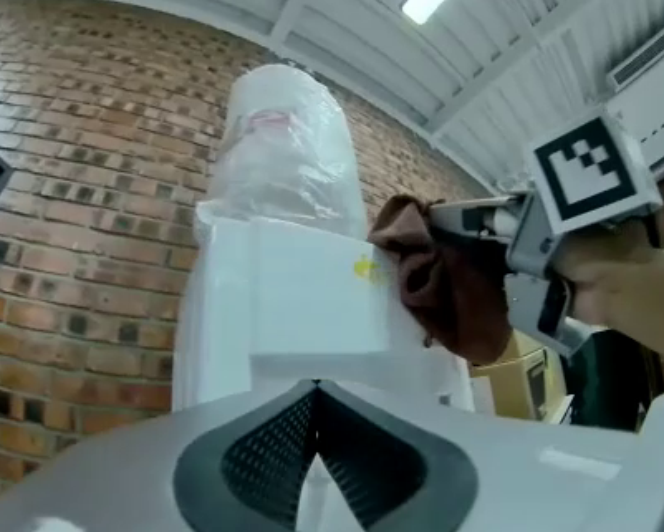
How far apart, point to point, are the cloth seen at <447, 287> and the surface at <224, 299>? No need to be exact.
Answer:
20 cm.
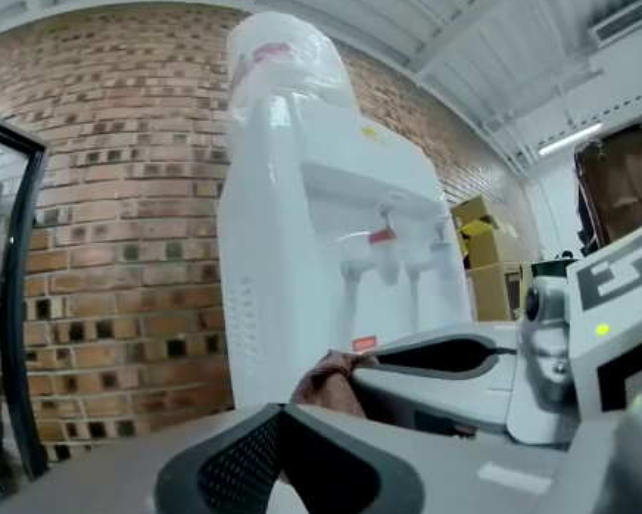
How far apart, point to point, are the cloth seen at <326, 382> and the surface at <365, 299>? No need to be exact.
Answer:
12 cm.
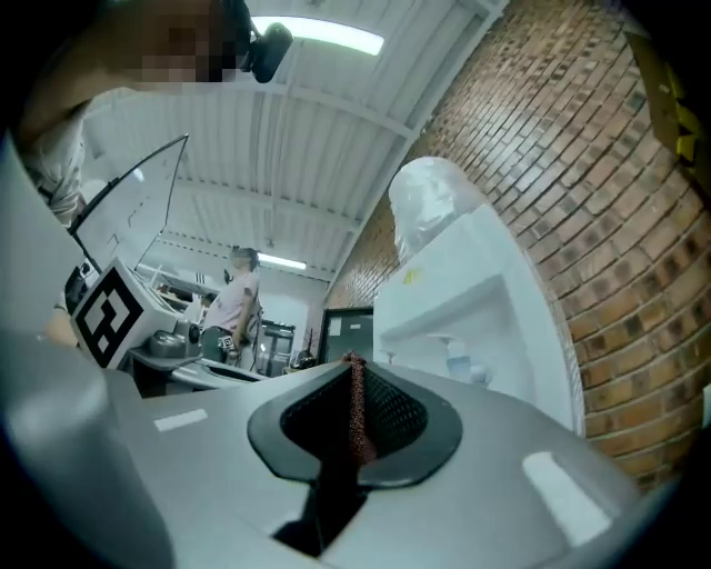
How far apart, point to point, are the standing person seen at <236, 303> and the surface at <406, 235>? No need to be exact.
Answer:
129 cm.
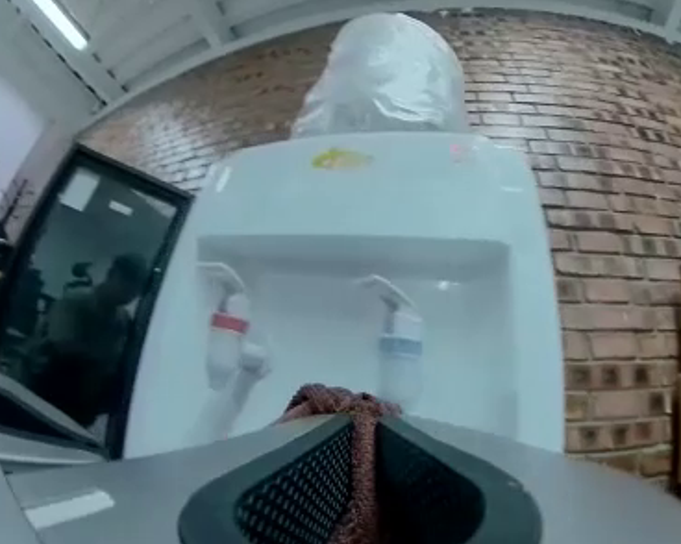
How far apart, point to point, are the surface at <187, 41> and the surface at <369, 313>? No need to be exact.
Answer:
293 cm.
